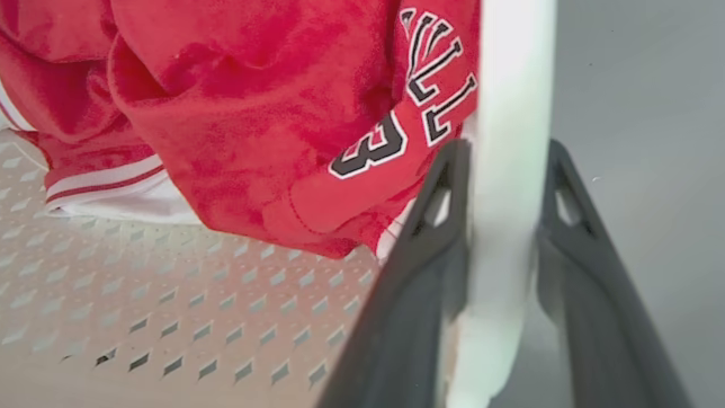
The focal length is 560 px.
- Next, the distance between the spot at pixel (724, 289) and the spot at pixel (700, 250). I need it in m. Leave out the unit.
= 0.023
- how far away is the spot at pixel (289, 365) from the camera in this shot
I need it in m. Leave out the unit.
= 0.198
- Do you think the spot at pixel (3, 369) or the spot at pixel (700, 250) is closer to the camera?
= spot at pixel (3, 369)
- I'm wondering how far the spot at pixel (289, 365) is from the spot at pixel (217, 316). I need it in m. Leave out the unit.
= 0.037
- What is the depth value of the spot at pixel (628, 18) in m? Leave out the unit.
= 0.226
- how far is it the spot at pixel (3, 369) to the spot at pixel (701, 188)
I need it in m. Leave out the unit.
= 0.272
